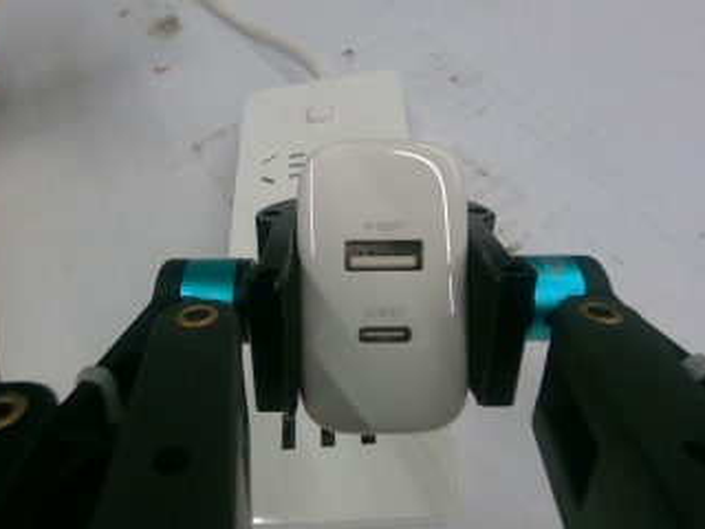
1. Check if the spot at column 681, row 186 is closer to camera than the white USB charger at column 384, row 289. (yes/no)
No.
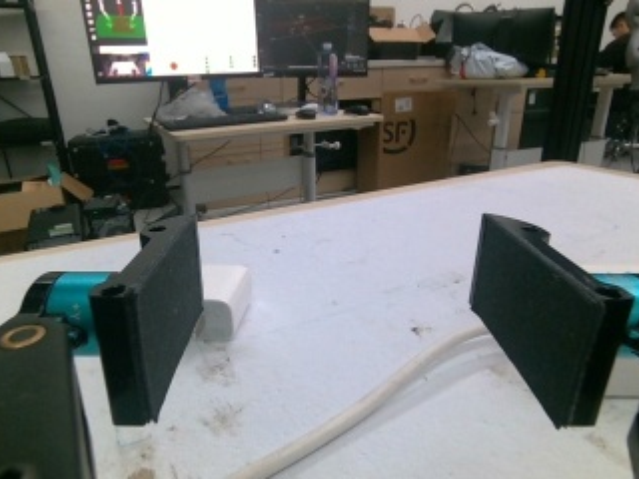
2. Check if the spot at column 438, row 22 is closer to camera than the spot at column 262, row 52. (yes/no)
No.
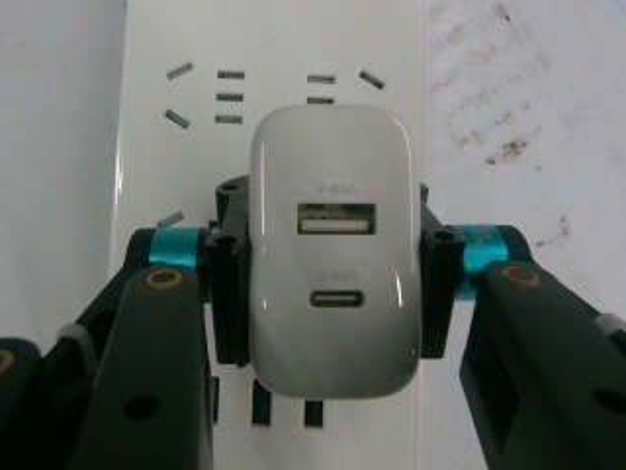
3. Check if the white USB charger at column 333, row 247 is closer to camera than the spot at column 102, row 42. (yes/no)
Yes.
